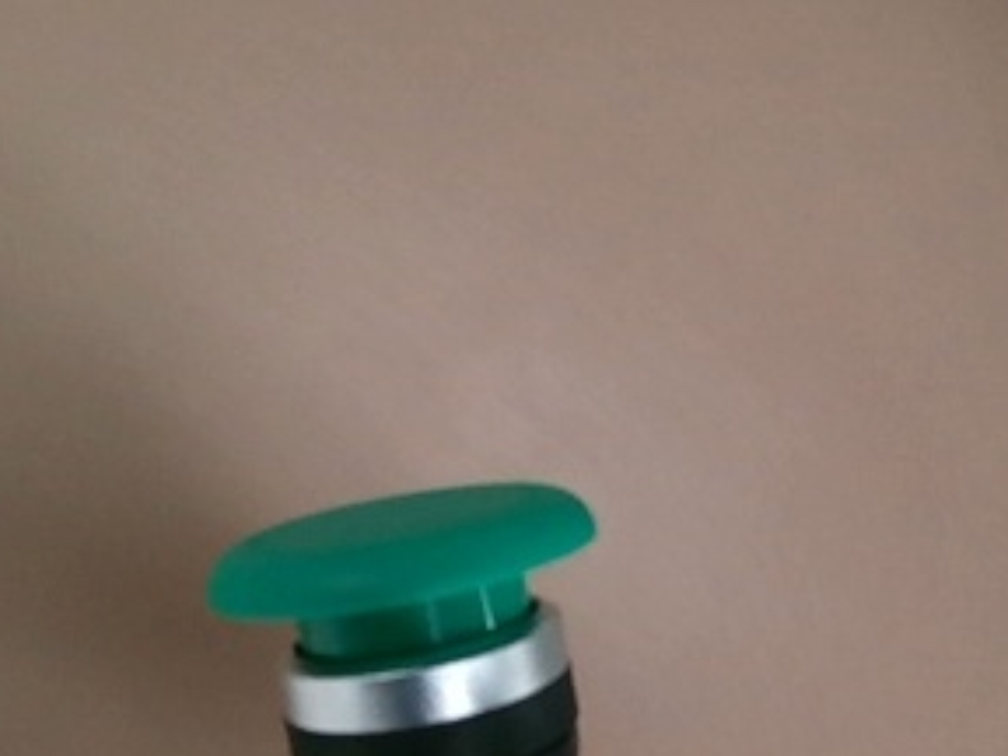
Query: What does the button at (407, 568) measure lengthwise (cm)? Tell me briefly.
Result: That's around 3.5 cm.
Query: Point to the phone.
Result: I don't see the phone anywhere in the frame.
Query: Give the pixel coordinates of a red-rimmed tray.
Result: I can't answer that: there isn't a red-rimmed tray in the photo.
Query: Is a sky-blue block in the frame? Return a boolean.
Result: false
